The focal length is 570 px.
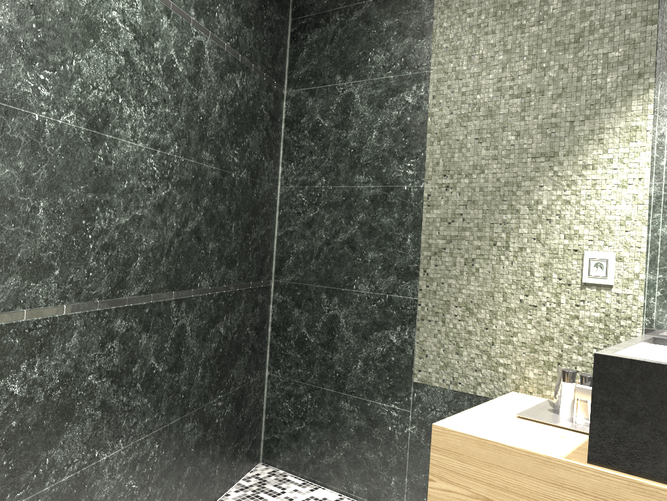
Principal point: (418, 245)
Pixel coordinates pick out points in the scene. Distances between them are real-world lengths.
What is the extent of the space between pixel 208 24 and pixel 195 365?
1494 millimetres

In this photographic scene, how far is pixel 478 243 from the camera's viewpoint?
259cm

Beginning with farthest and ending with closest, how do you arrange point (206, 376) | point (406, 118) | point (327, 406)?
point (327, 406), point (406, 118), point (206, 376)

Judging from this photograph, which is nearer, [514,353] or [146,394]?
[146,394]

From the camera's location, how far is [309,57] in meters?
3.26

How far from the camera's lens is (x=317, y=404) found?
3.12 m

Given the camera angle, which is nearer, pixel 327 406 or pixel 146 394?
pixel 146 394

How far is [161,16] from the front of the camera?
2.13m

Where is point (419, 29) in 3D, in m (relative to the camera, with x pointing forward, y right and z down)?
(2.83, 0.00, -1.08)

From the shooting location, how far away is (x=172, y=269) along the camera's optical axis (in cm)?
231

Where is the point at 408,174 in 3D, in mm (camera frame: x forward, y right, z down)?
(2831, -50, -356)

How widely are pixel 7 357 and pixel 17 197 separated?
0.43 meters

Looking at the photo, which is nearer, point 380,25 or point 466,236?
point 466,236

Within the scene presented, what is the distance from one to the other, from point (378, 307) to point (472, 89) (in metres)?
1.16

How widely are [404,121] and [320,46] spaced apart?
0.77m

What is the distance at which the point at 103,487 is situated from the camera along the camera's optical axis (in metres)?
1.97

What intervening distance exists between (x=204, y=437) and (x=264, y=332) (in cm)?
75

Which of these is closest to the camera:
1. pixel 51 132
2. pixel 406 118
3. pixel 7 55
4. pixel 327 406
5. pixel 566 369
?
pixel 7 55

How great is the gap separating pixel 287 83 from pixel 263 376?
1720 millimetres

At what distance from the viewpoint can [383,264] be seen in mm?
2899

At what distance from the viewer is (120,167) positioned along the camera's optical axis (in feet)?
6.41

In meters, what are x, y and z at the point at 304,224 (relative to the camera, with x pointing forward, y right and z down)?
(3.23, -0.65, -0.13)

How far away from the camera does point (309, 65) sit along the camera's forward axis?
3.25m
